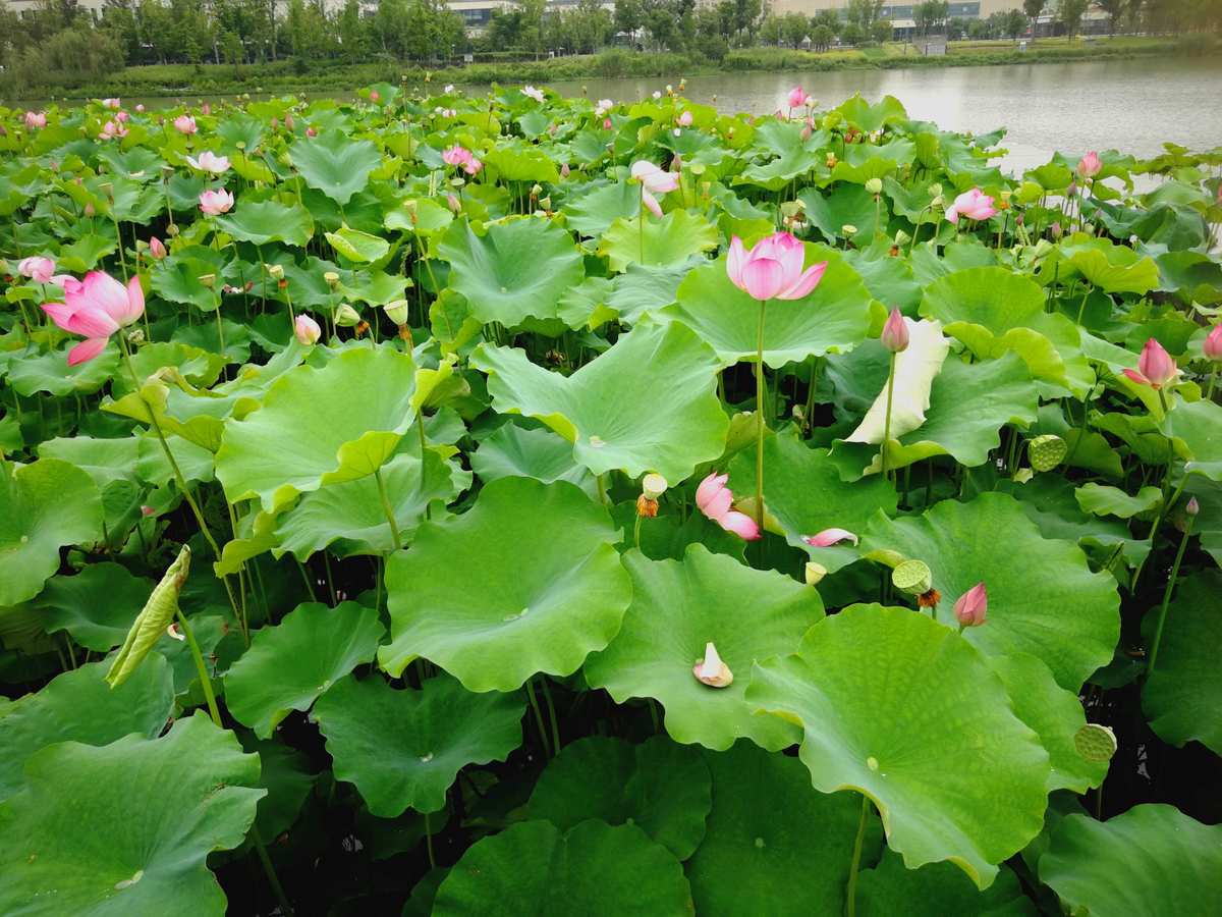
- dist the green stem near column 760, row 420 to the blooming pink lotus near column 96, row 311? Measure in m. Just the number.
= 1.36
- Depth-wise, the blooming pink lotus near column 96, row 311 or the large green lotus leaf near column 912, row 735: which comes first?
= large green lotus leaf
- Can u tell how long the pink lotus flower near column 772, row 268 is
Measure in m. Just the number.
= 0.19
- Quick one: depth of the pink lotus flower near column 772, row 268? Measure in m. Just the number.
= 1.86
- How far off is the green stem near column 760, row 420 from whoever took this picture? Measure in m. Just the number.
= 1.85
